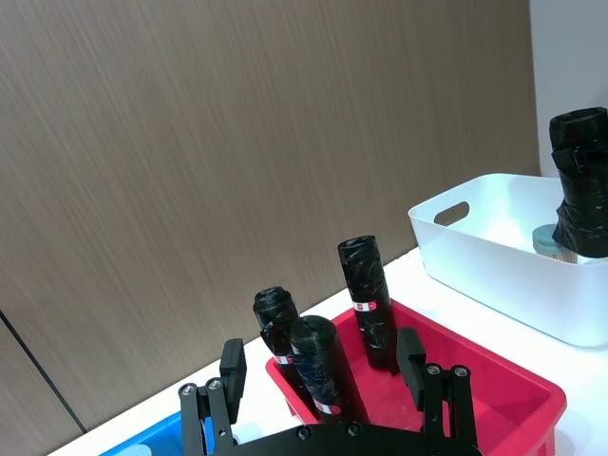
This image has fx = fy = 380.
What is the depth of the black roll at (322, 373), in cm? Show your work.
Real span ~ 3.9 cm
Edges: (304, 380), (347, 364)
Span in pixels = sqrt((347 - 304)**2 + (380 - 364)**2) = 46 px
Distance from the camera = focal length * real span / span in pixels = 380 * 3.9 / 46 = 32.2 cm
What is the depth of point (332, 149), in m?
0.612
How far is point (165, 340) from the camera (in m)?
0.547
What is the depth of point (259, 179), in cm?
56.7
